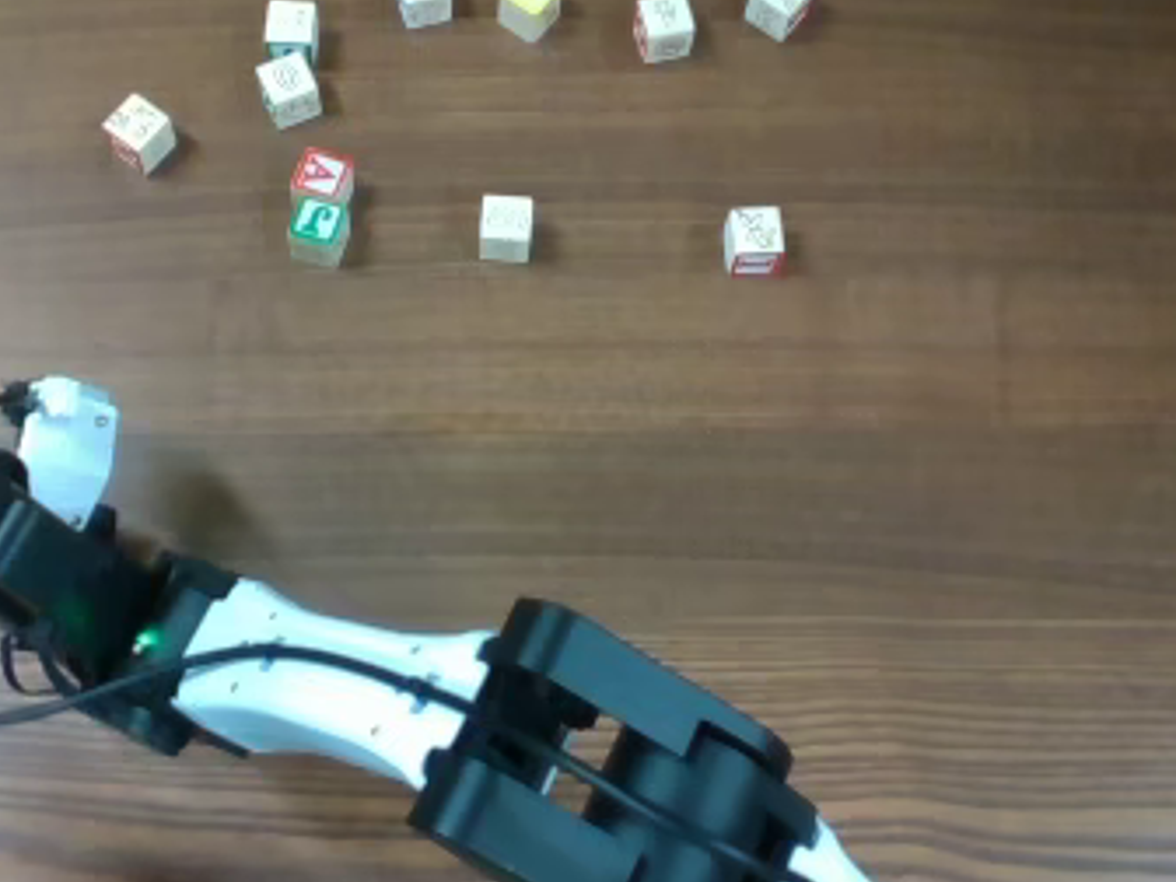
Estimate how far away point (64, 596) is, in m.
0.710
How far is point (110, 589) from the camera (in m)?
0.729
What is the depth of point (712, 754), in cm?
56.2
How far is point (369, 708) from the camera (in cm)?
59.1
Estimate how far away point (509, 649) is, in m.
0.555
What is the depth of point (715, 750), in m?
0.562
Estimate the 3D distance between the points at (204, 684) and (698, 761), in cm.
21.5
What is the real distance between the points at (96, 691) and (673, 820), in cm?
29.3
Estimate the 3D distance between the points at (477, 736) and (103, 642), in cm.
24.2
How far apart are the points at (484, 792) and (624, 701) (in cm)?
6.0
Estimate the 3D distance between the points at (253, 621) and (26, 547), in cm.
10.8
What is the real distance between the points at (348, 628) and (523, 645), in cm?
9.9
